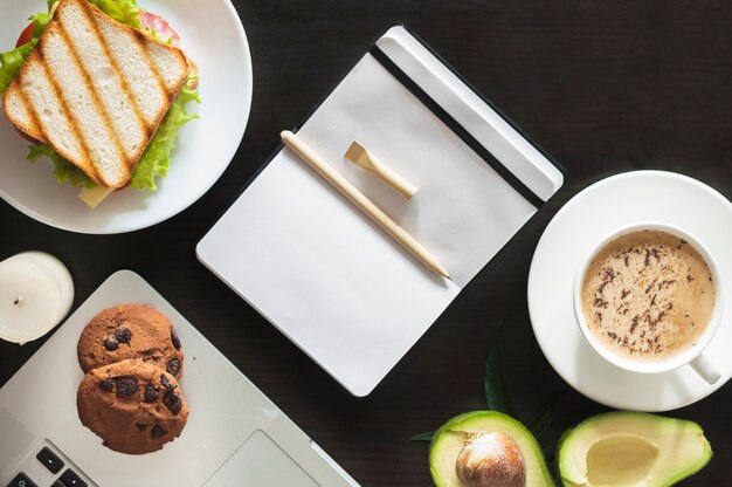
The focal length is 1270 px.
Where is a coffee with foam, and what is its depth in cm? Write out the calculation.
Position in the image: (648, 295)
Opposite edges: (581, 302), (715, 288)
Apparent span = sqrt((715 - 581)**2 + (302 - 288)**2) = 135 px
Actual span ~ 8.4 cm
Distance = focal length * actual span / apparent span = 1270 * 8.4 / 135 = 79.0 cm
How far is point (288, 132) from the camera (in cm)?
81.9
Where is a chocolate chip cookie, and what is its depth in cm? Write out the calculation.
Position in the image: (132, 406)
Opposite edges: (77, 391), (185, 420)
Apparent span = sqrt((185 - 77)**2 + (420 - 391)**2) = 112 px
Actual span ~ 7.2 cm
Distance = focal length * actual span / apparent span = 1270 * 7.2 / 112 = 81.6 cm
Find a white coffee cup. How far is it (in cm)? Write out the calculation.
Position in the image: (665, 362)
Opposite edges: (606, 237), (710, 383)
Apparent span = sqrt((710 - 606)**2 + (383 - 237)**2) = 179 px
Actual span ~ 11.1 cm
Distance = focal length * actual span / apparent span = 1270 * 11.1 / 179 = 78.8 cm
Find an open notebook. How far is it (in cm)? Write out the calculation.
Position in the image: (347, 247)
Opposite edges: (274, 324), (481, 100)
Apparent span = sqrt((481 - 274)**2 + (324 - 100)**2) = 305 px
Actual span ~ 19.8 cm
Distance = focal length * actual span / apparent span = 1270 * 19.8 / 305 = 82.4 cm
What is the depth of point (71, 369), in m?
0.838
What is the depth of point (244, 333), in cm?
85.5
